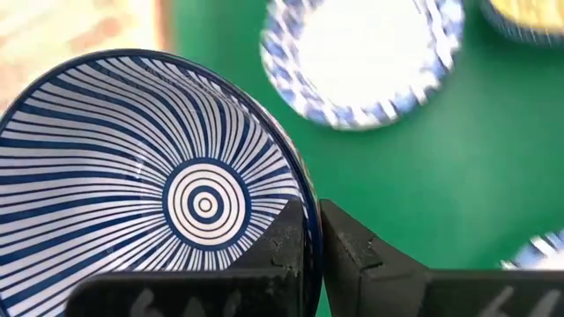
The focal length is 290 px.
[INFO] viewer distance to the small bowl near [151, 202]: 150 millimeters.
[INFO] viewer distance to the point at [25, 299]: 126 millimeters.
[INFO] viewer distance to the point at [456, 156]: 269 millimeters.
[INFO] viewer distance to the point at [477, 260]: 257 millimeters.
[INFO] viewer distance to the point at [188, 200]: 146 millimeters.
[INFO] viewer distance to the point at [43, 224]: 137 millimeters.
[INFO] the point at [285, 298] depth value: 37 millimeters.
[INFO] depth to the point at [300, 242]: 72 millimeters.
